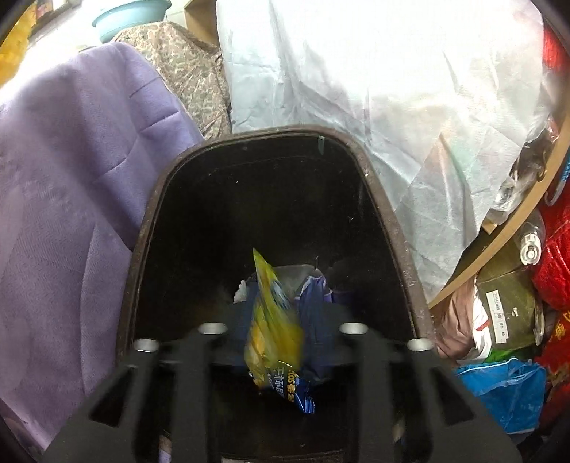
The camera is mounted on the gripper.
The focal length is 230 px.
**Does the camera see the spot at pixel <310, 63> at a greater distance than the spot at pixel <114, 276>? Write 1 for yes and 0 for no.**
1

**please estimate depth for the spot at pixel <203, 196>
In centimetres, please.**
26.7 cm

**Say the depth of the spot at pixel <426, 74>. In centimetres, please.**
12.9 cm

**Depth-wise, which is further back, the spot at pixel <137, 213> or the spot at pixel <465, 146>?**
the spot at pixel <137, 213>

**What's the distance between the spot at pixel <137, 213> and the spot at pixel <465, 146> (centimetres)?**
30.4 cm

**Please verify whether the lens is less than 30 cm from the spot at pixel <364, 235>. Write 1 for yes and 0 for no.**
1

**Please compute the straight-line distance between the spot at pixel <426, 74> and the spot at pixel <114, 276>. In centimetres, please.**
30.3 cm

